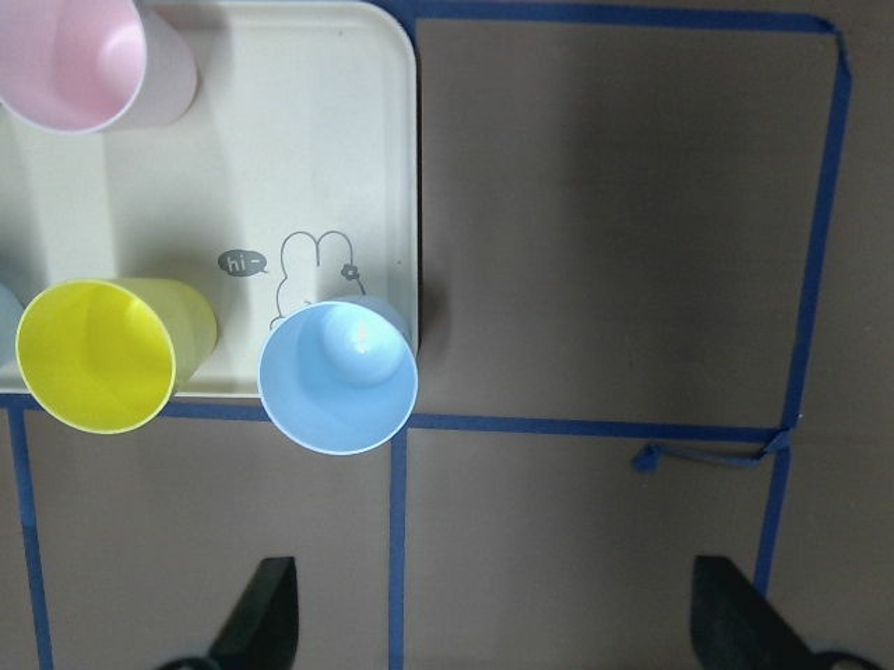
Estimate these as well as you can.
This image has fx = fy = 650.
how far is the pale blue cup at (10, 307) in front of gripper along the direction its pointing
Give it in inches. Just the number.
8.5
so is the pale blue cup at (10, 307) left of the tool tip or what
Yes.
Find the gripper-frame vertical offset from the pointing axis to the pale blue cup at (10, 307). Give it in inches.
up: 2.0
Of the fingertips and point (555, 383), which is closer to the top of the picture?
Point (555, 383).
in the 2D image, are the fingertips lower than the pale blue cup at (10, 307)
Yes.
